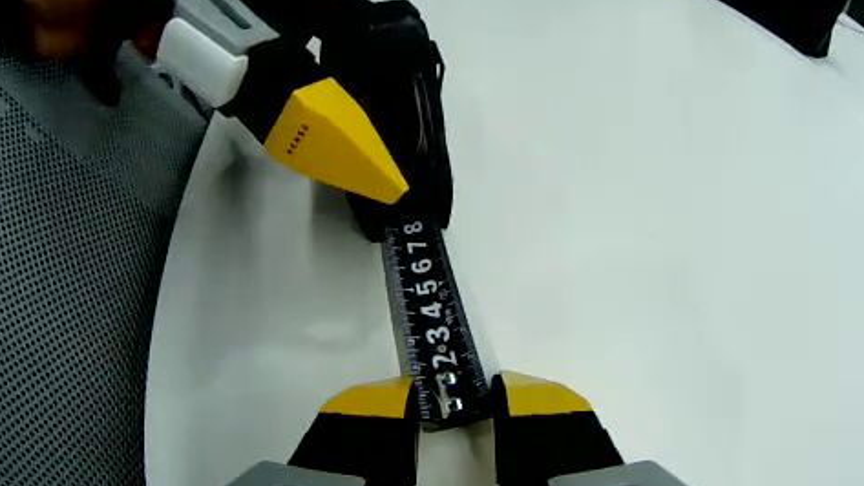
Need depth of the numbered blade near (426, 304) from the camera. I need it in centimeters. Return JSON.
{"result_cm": 13}
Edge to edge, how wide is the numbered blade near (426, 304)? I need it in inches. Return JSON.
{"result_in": 1}
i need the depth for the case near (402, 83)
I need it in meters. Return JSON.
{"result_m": 0.14}
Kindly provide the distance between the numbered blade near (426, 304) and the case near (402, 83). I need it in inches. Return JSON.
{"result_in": 3}
